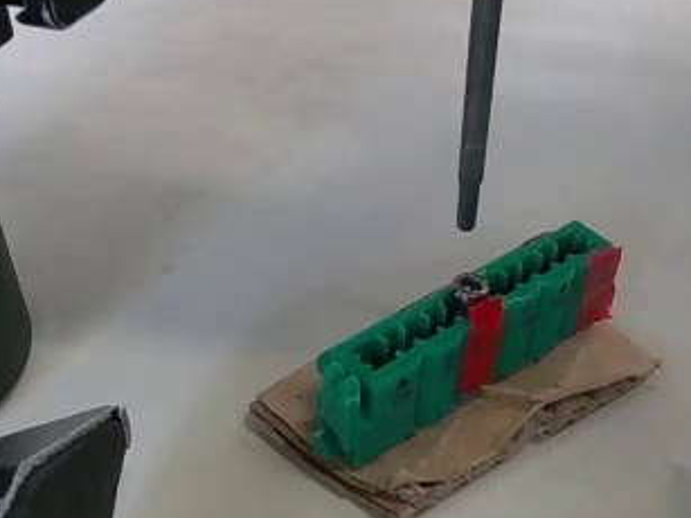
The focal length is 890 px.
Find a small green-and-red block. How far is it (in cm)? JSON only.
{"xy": [397, 377], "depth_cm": 10.6}
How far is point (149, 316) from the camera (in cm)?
13.4
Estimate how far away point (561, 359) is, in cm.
12.4
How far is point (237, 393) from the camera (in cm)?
12.3
